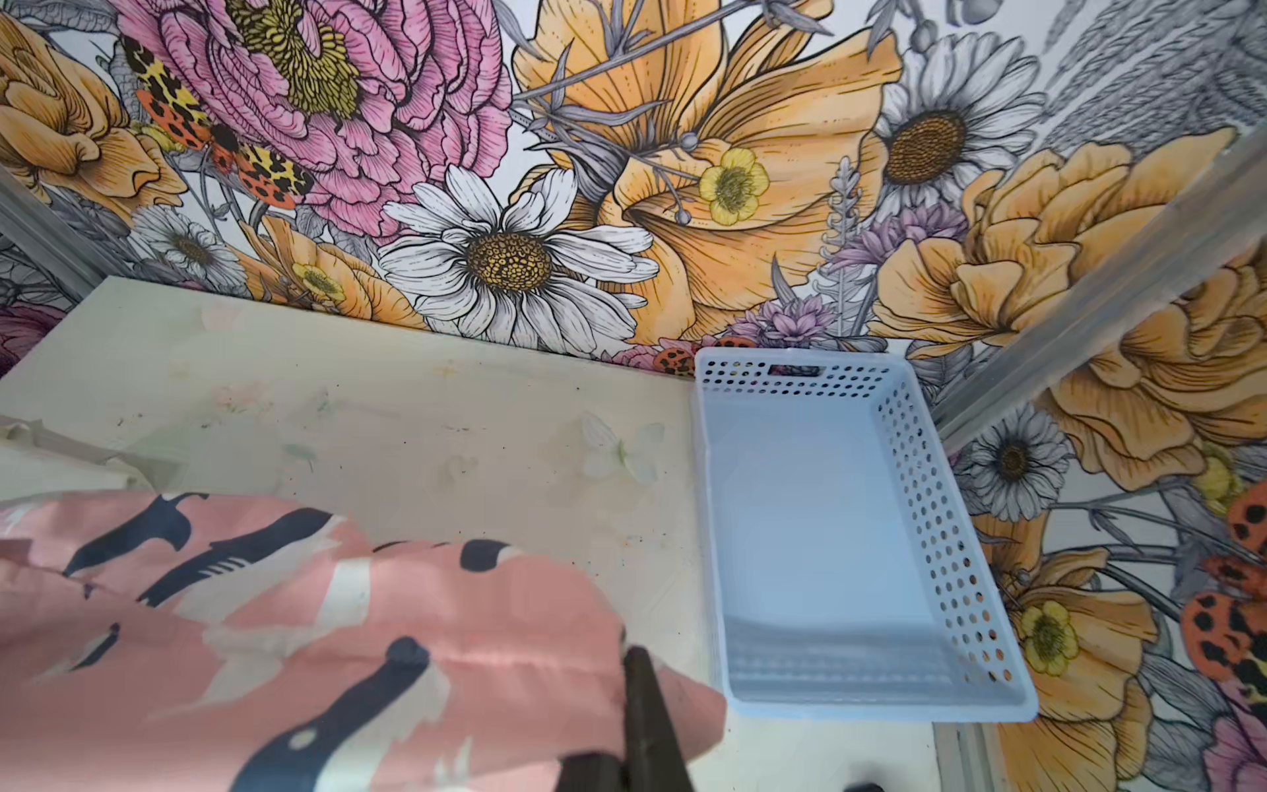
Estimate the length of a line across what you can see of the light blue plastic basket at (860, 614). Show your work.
True span ≈ 34.5 cm
Opposite edges: (853, 354), (875, 719)
Span in the image = √((875 - 853)² + (719 - 354)²) = 366 px
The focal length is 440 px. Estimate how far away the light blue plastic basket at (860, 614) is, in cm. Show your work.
Distance from the camera = focal length × true span / span in the image = 440 × 34.5 / 366 = 41.5 cm
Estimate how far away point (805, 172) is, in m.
0.371
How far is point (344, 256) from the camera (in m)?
0.543
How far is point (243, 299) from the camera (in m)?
0.655
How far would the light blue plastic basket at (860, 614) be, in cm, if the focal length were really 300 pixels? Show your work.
Distance from the camera = focal length × true span / span in the image = 300 × 34.5 / 366 = 28.3 cm
